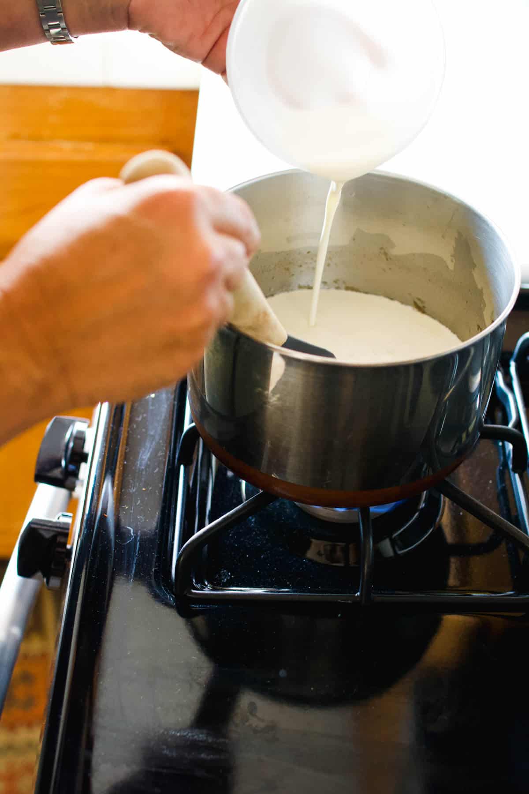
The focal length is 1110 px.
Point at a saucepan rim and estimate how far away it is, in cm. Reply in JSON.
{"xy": [407, 361], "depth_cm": 61.2}
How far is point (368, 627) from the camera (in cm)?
71.3
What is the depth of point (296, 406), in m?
0.64
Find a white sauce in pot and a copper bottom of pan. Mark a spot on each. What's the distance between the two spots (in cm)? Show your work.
White sauce in pot: at (363, 325), depth ~ 87.3 cm
Copper bottom of pan: at (323, 492), depth ~ 67.5 cm
Difference across the image ~ 12.2 cm
Depth difference = 87.3 - 67.5 = 19.8 cm
Distance = sqrt(difference across the image**2 + depth difference**2) = sqrt(12.2**2 + 19.8**2) = 23.3 cm
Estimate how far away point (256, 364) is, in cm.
63.9
